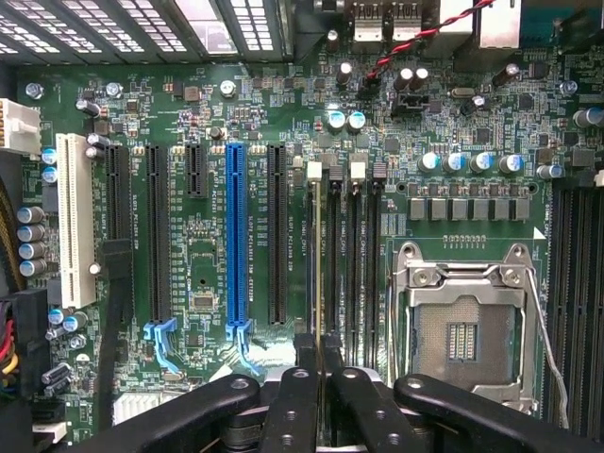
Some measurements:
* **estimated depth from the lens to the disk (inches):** Not in the image.
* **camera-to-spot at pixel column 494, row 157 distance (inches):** 7.4
